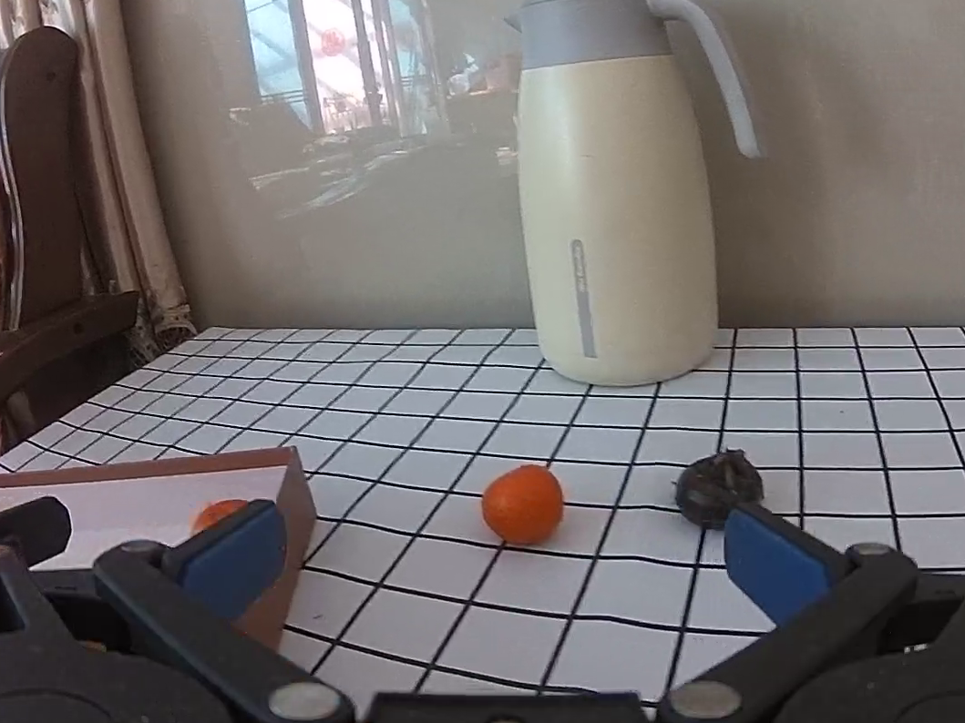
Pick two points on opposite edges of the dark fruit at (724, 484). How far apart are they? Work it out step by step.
True size: about 4.1 cm
Edges: (680, 511), (755, 467)
Size in the image = sqrt((755 - 680)^2 + (511 - 467)^2) = 87 px
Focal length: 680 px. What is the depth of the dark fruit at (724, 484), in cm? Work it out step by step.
Distance from the camera = focal length * true size / size in the image = 680 * 4.1 / 87 = 32.0 cm
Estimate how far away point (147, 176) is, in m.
0.71
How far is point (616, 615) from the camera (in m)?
0.27
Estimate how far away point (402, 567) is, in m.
0.32
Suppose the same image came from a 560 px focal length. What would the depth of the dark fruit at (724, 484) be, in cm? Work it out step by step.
Distance from the camera = focal length * true size / size in the image = 560 * 4.1 / 87 = 26.4 cm
